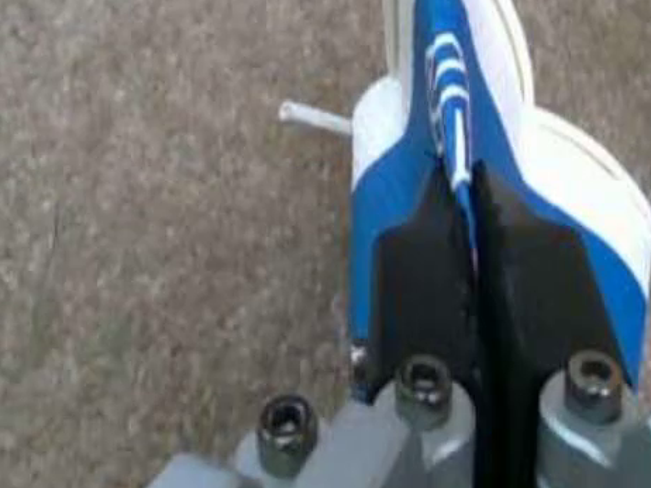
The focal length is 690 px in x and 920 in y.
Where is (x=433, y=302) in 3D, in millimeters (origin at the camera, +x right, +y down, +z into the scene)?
(17, 7, 105)

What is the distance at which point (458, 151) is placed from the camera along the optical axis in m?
0.14

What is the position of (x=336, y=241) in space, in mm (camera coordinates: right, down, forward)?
(3, -1, 180)

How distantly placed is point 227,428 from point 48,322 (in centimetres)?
4.2

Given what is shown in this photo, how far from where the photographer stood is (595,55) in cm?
23.8

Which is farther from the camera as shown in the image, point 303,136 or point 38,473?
point 303,136

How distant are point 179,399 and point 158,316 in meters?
0.02

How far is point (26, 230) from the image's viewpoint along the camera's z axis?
6.46 inches

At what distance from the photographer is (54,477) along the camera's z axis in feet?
0.46

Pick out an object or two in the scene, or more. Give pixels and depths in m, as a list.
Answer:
- cup [458,131]: 0.137 m

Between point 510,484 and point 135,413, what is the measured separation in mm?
83

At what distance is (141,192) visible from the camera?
174 mm

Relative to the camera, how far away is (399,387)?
9.1 centimetres

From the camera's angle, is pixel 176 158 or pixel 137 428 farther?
pixel 176 158

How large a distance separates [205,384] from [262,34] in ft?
0.29

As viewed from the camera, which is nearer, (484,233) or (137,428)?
(484,233)

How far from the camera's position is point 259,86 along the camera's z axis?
0.649 feet

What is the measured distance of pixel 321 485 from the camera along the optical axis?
0.247ft
